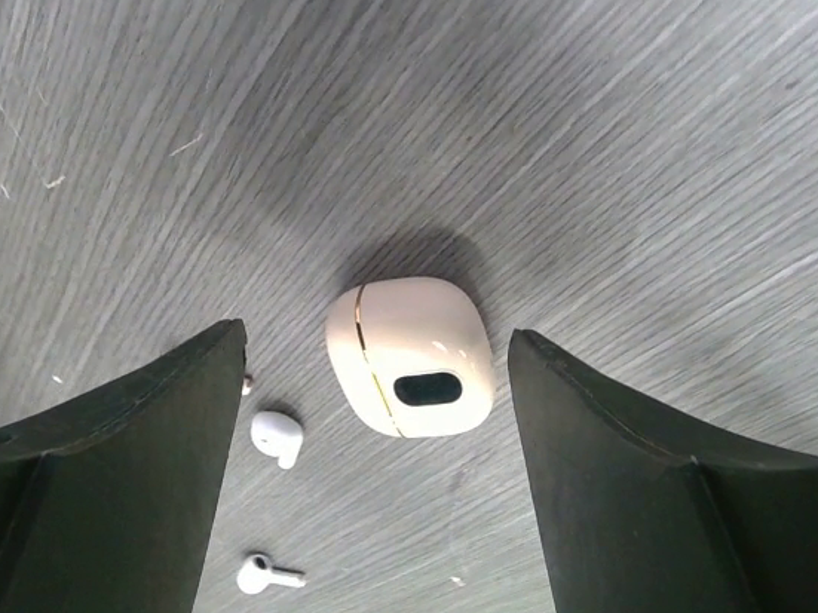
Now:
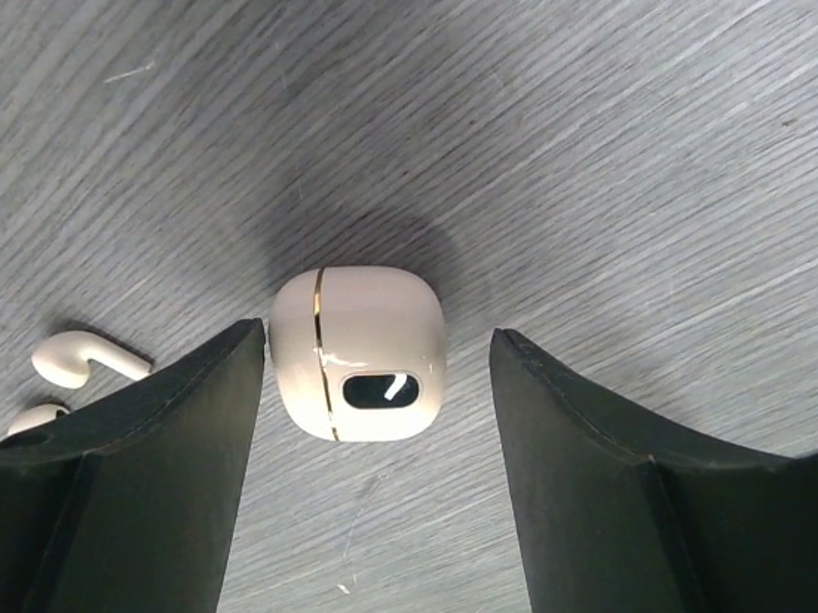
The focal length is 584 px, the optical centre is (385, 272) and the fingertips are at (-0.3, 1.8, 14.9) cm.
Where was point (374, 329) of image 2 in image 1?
[410, 333]
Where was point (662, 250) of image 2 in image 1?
[690, 229]
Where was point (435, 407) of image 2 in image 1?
[488, 402]
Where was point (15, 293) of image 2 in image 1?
[139, 329]
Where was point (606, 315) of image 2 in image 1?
[648, 300]
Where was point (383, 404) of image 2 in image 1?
[433, 401]
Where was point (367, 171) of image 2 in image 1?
[388, 195]
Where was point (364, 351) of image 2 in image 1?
[405, 353]
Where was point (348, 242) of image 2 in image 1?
[386, 259]
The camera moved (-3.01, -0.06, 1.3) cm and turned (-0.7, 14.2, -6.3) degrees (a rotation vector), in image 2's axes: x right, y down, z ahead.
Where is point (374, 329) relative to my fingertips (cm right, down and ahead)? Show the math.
In image 1: (410, 333)
Lens distortion: small
Without the rotation = (410, 333) rotated by (0.7, -14.2, 6.3) degrees = (257, 321)
Disparity in x = 257 − 374 = -117 px
Pixels from centre = 257 − 385 = -128 px
Depth = (focal length × move right − pixels from centre × move ahead) / disparity = (584 × (-3.01) − (-128) × 1.3) / (-117) = (-1757.84 − (-166.4)) / (-117) = -1591.44 / (-117) = 13.6 cm
Right of the camera = (x − centre x) × depth / focal length = (374 − 385) × 13.6 / 584 = -0.3 cm
Down from the camera = (y − centre y) × depth / focal length = (329 − 272) × 13.6 / 584 = 1.3 cm
From the fingertips = (right, down, depth) − fingertips = (-0.3, 1.3, 13.6) − (-0.3, 1.8, 14.9) = (0.0, -0.5, -1.3) cm
Would closing now pinch that exact spot? maybe
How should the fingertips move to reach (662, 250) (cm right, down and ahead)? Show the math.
In image 1: (690, 229)
Lens distortion: small
Without the rotation = (690, 229) rotated by (0.7, -14.2, 6.3) degrees = (527, 249)
Disparity in x = 527 − 662 = -135 px
Pixels from centre = 527 − 385 = 142 px
Depth = (focal length × move right − pixels from centre × move ahead) / disparity = (584 × (-3.01) − 142 × 1.3) / (-135) = (-1757.84 − 184.6) / (-135) = -1942.44 / (-135) = 14.4 cm
Right of the camera = (x − centre x) × depth / focal length = (662 − 385) × 14.4 / 584 = 6.8 cm
Down from the camera = (y − centre y) × depth / focal length = (250 − 272) × 14.4 / 584 = -0.5 cm
From the fingertips = (right, down, depth) − fingertips = (6.8, -0.5, 14.4) − (-0.3, 1.8, 14.9) = (7.1, -2.3, -0.5) cm
Would closing now pinch that exact spot? no
